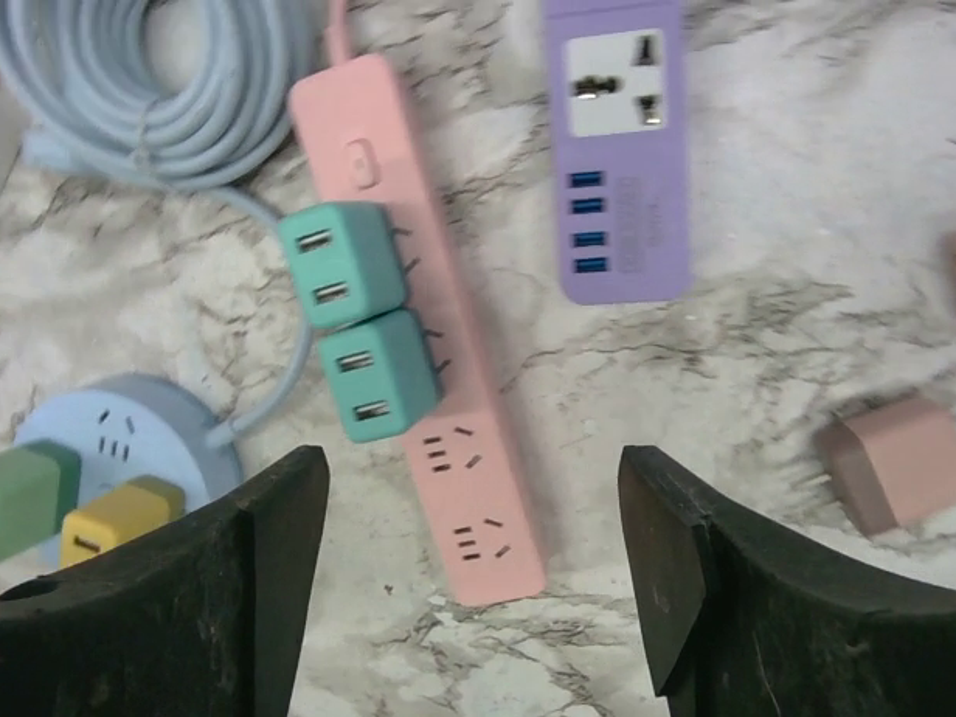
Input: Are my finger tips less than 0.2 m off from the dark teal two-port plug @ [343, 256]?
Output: Yes
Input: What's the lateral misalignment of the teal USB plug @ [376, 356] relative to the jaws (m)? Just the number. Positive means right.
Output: -0.036
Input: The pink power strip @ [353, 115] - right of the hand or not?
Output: No
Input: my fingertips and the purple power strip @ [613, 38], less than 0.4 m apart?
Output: Yes
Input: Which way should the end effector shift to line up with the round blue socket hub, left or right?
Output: left
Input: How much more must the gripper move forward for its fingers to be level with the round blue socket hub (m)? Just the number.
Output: 0.099
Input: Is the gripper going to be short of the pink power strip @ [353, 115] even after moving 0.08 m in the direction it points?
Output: Yes
